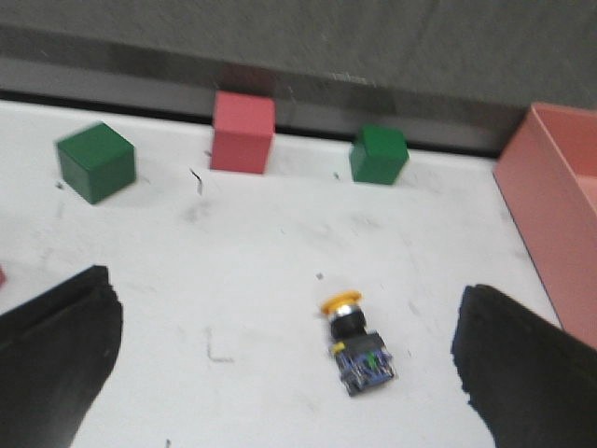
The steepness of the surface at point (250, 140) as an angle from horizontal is 89 deg.
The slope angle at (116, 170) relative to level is 89 deg.
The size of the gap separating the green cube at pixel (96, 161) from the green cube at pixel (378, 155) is 228 mm.
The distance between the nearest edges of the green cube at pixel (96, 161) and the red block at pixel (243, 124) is 74 mm.
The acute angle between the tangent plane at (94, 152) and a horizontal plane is 0 deg.
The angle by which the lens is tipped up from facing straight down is 40 deg.
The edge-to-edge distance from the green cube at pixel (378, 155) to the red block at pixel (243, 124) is 96 mm.
